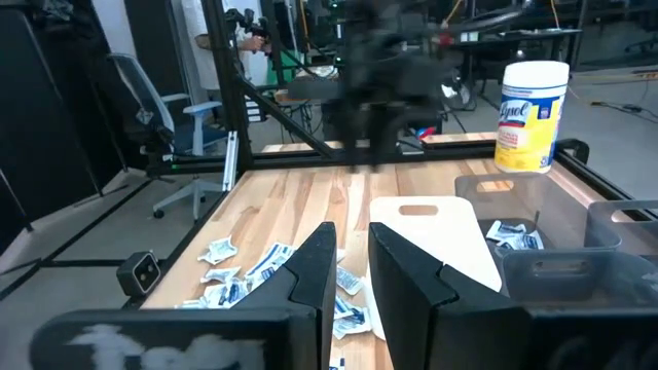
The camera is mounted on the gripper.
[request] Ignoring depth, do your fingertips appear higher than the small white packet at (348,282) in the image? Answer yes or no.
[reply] yes
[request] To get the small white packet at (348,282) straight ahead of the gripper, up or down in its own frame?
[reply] down
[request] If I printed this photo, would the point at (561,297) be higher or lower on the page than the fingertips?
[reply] lower
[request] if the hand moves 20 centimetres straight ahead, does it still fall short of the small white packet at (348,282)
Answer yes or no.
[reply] yes
